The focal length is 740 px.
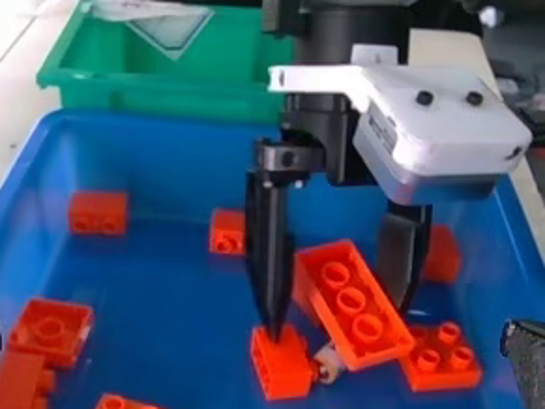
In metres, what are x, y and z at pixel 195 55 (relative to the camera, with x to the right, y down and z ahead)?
(-0.053, -0.099, 0.507)

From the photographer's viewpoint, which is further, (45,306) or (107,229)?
(107,229)

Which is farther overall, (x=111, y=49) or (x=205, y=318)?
(x=111, y=49)

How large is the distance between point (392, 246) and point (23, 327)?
0.531ft

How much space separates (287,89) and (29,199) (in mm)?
130

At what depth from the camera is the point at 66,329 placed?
0.309 meters

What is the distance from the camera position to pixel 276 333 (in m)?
0.305

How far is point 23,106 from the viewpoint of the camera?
522 mm

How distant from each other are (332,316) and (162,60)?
0.853ft

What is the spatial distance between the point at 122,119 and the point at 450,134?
0.634ft

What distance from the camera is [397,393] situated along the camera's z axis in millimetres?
308

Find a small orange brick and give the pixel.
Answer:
(285,366)

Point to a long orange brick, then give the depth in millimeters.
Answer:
(353, 302), 318 millimeters

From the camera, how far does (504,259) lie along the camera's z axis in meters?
0.311

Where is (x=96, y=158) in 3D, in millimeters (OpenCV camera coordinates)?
(-94, -24, 392)

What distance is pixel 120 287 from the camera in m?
0.351

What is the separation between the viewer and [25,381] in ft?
0.892

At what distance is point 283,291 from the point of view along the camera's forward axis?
0.301 m

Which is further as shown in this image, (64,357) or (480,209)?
(480,209)
